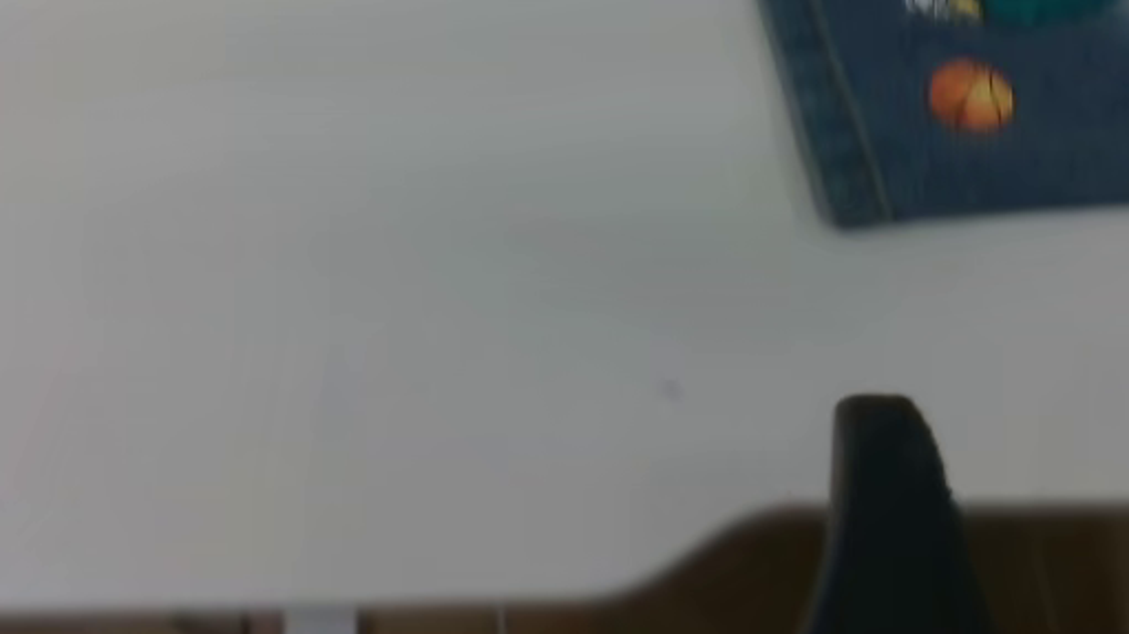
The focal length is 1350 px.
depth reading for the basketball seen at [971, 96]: 40 cm.
